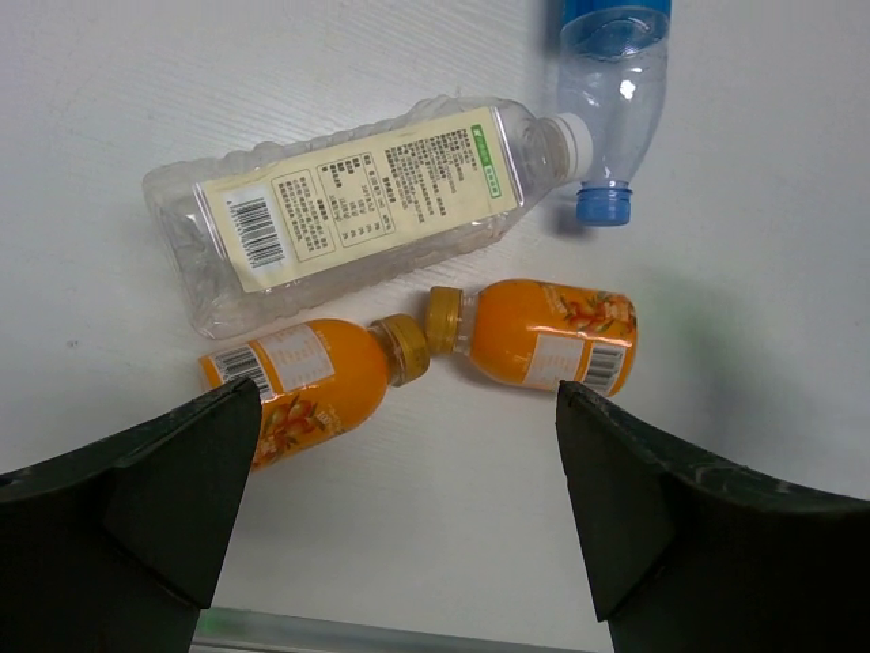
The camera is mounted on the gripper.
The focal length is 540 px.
- Cutting away the image from the top down, is the orange-filled bottle @ (324, 373) gone before the blue-capped bottle @ (615, 40)?
1. no 2. yes
- 1
- Which way should the wrist camera pan, right or left, to bring the blue cap @ (602, 207) to the middle of the image?
1. left 2. right
- 2
- Would a small move of the gripper to the camera's right take it farther from the blue-capped bottle @ (615, 40)?
1. no 2. yes
- 1
- Which piece, left or right, would the orange-filled bottle @ (324, 373) land in if the picture were sliced top to bottom at a point between the orange-filled bottle @ (324, 373) and the white cap @ (578, 139)?
1. right 2. left
- 2
- If you rotated this photo by 180 degrees, would the white cap @ (578, 139) be the lower of the two, compared with the blue-capped bottle @ (615, 40)?
1. yes 2. no
- 2
- If this photo were printed on clear film and viewed from the back, would the white cap @ (578, 139) be on the left or right of the orange-filled bottle @ (324, 373)?
1. right 2. left
- 2
